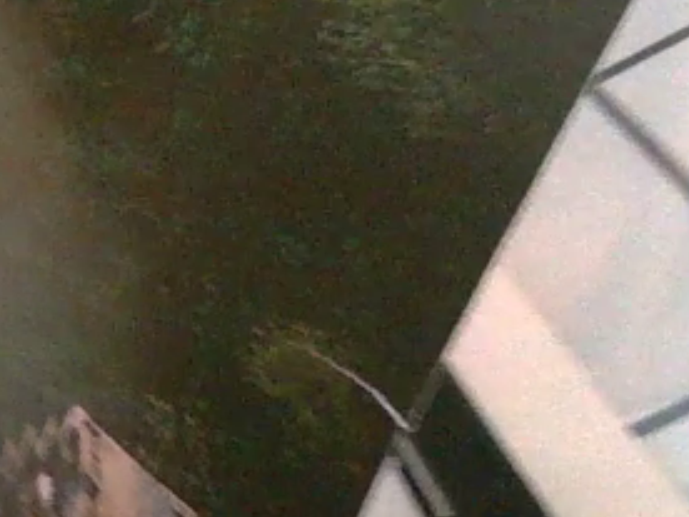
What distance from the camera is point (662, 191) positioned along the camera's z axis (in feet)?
0.896

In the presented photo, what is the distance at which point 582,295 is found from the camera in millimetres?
260

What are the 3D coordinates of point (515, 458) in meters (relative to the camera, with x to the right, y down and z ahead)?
(0.039, 0.047, 0.236)

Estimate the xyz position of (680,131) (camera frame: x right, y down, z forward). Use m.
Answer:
(0.088, -0.033, 0.284)

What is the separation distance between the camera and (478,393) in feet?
0.811

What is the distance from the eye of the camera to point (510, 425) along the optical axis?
0.241 m

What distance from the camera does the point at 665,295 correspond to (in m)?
0.255

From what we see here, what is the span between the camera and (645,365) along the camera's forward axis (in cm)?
24.5

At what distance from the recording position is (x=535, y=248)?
27.1cm

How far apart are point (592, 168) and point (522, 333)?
56 millimetres

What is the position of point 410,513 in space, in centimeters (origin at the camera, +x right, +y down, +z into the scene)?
(1.5, 6.0, 23.3)

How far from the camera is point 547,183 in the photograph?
0.284 meters

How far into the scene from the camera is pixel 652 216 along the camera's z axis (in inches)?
10.61
